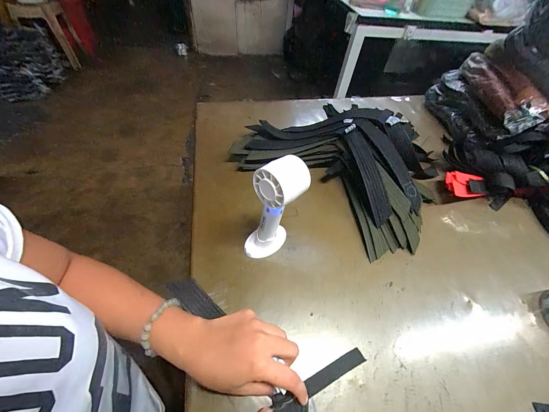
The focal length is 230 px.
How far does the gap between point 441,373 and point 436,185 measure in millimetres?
344

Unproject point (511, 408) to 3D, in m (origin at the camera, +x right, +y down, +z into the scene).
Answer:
(0.273, 0.233, 0.270)

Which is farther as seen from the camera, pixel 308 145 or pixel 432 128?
pixel 432 128

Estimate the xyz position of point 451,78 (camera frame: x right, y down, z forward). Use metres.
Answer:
(0.468, -0.337, 0.619)

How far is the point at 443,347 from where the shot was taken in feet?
0.997

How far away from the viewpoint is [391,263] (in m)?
0.369

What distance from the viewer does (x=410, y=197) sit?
15.58 inches

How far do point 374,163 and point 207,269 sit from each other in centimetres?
33.6

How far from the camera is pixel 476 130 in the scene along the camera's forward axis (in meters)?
0.515

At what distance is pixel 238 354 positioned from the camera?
233mm

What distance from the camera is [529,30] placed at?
471 millimetres

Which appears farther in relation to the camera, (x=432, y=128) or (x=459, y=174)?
(x=432, y=128)

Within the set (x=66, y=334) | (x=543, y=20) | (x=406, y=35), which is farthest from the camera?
(x=406, y=35)

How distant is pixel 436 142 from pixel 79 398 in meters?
0.739

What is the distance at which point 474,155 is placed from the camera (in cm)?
50.9

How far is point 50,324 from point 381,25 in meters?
1.439

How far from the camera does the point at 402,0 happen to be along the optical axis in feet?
3.651

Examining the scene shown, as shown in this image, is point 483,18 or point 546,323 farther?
point 483,18

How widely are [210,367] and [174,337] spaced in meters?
0.049

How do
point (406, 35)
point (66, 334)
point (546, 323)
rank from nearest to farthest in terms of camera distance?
point (66, 334), point (546, 323), point (406, 35)

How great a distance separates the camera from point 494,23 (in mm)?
1184

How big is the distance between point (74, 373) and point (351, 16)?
57.63 inches

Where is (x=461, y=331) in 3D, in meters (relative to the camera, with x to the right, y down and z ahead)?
(0.253, 0.170, 0.318)
